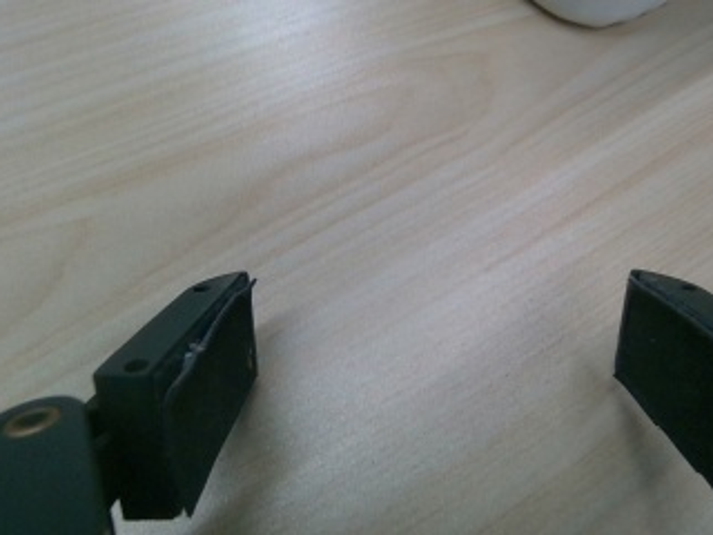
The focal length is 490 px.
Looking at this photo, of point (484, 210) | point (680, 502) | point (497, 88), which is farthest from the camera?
point (497, 88)

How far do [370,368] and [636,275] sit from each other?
0.187 feet

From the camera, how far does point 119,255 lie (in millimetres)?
121

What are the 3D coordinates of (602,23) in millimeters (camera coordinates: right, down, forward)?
(81, -81, 153)

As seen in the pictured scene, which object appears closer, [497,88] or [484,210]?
[484,210]

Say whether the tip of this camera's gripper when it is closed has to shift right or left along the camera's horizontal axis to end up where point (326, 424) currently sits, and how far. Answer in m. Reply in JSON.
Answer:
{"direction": "left", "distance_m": 0.024}

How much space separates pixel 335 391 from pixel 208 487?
31 mm

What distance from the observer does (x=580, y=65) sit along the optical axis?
15.1 centimetres

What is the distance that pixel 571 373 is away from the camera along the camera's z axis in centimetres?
10.6

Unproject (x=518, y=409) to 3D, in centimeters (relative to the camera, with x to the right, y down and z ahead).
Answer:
(3.5, 3.1, 10.2)

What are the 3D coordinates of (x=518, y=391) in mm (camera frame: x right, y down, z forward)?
(36, 27, 104)

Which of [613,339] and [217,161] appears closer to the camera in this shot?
[613,339]

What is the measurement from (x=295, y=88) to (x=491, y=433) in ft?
0.36

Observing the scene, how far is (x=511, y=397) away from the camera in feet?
0.34

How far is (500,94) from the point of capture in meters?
0.15

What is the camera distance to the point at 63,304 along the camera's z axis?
0.12m

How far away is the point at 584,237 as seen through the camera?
0.12 m

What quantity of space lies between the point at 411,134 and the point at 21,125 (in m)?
0.11

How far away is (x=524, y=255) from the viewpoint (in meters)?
0.12

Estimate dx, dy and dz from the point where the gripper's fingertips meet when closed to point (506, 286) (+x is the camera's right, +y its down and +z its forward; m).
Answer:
(0.019, -0.003, 0.003)

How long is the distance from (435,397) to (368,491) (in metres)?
0.02

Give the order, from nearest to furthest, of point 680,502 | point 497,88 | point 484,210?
point 680,502, point 484,210, point 497,88

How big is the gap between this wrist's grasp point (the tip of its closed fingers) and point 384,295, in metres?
0.01

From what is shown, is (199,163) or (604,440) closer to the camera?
(604,440)

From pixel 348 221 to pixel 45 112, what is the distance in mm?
94

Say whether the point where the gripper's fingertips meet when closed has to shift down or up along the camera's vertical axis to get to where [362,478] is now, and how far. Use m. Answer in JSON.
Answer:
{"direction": "down", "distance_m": 0.035}

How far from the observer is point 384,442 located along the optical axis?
3.94 inches
